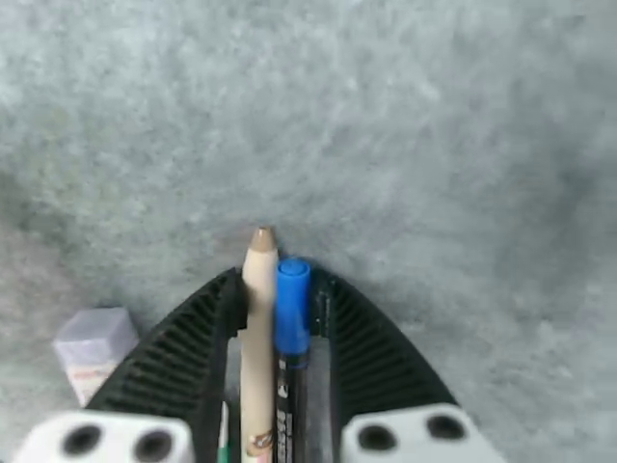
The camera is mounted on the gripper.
> Find the depth of the small white eraser located at column 93, row 349. [centimeters] Digits only.
11.6
> Camera distance of the surface at column 131, row 115? [centimeters] Digits only.
10.0
> Find the distance between the surface at column 362, row 388 and the camera. [centimeters] Digits only.
8.7
> Estimate the true distance between the surface at column 559, row 284 and the small white eraser located at column 93, row 349. [centimeters] Digits only.
12.3
